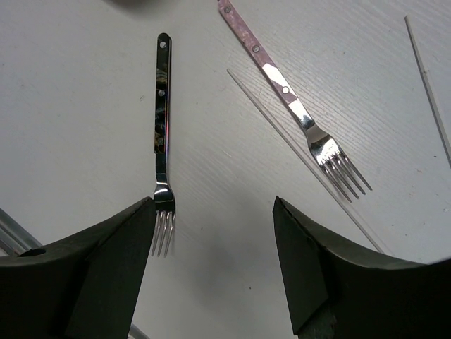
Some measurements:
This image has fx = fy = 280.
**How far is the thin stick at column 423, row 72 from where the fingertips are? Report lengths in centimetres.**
22 cm

